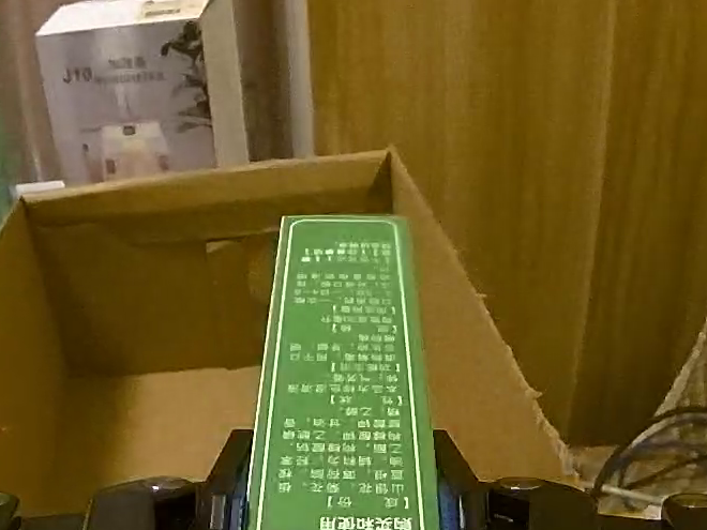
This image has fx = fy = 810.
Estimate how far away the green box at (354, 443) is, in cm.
11.8
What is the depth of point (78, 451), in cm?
42.2
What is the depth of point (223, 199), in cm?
43.2
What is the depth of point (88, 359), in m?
0.473
